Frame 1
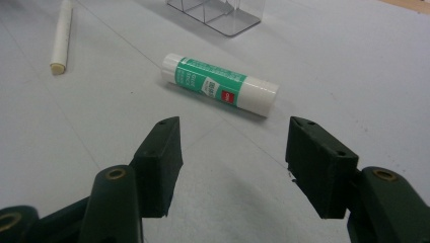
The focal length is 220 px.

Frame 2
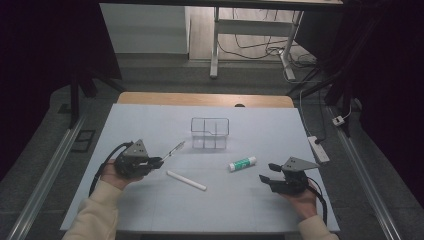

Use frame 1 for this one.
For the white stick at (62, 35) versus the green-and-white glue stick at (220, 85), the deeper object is the white stick.
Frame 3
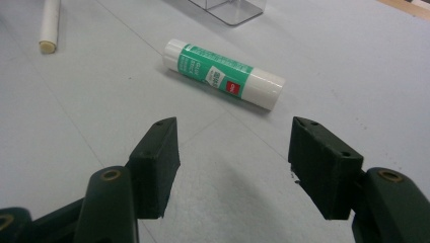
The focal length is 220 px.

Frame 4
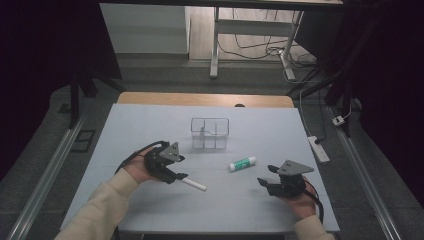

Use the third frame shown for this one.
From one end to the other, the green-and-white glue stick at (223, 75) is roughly 10 cm.
